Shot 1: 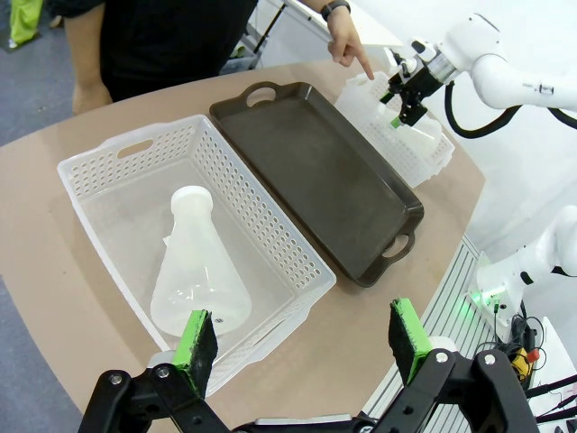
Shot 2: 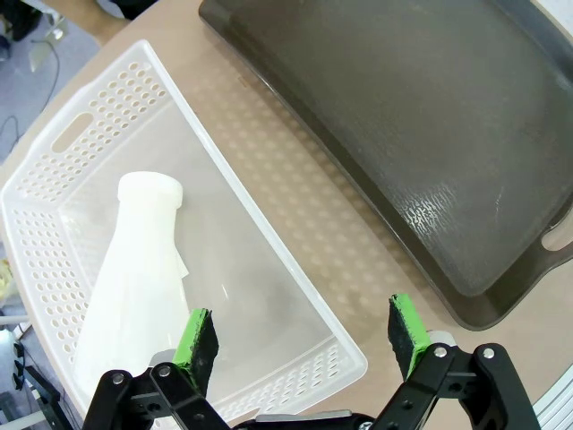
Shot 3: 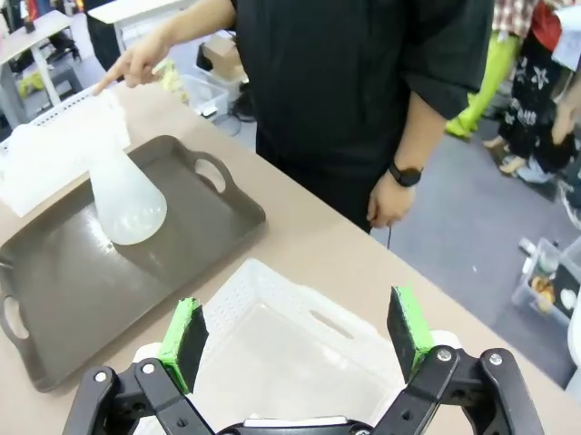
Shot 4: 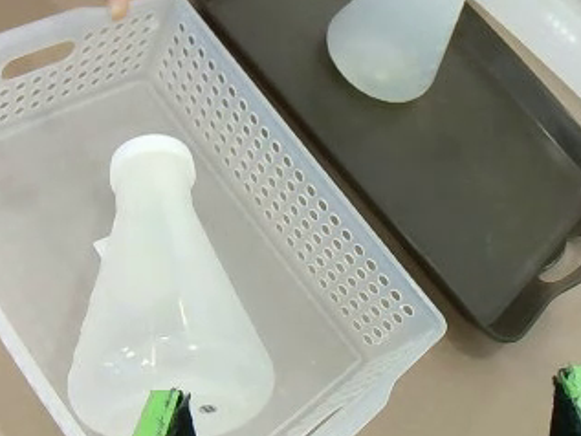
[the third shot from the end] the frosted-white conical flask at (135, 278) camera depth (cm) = 19.9
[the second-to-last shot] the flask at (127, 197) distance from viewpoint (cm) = 39.0
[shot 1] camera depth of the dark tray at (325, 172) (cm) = 58.5
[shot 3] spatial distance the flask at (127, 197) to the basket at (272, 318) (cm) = 24.0
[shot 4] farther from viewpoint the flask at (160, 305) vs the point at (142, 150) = point at (142, 150)
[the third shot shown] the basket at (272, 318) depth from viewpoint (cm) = 37.7
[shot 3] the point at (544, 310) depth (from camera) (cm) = 119.5
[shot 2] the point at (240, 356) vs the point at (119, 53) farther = point at (119, 53)
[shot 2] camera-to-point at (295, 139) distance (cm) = 26.2
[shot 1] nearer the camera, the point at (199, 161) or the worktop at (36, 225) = worktop at (36, 225)
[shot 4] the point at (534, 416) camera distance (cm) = 46.6
